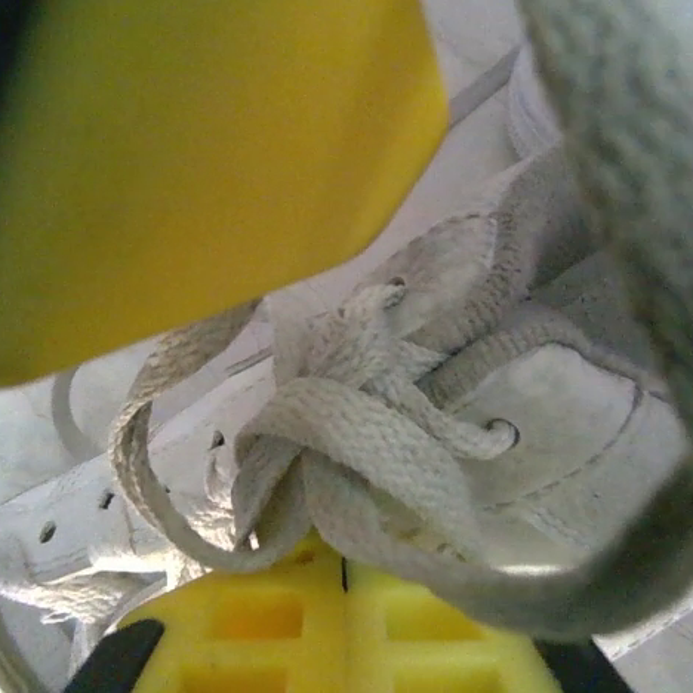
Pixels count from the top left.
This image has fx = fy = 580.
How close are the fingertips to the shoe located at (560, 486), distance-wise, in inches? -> About 1.4in.
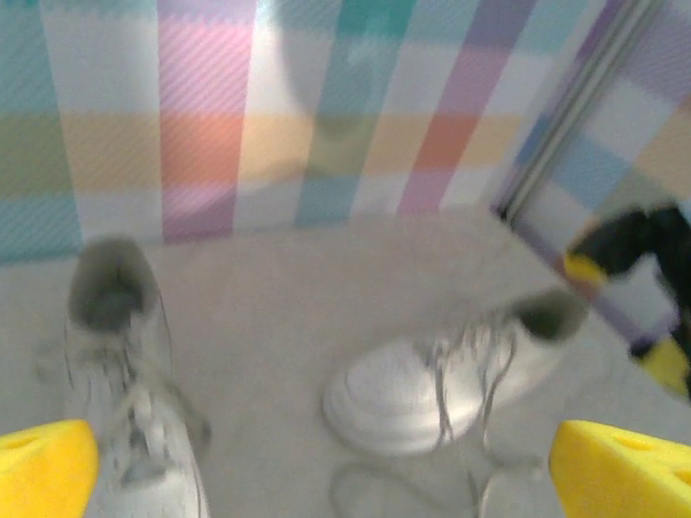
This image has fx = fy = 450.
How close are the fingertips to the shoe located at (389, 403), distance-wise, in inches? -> About 12.8in.
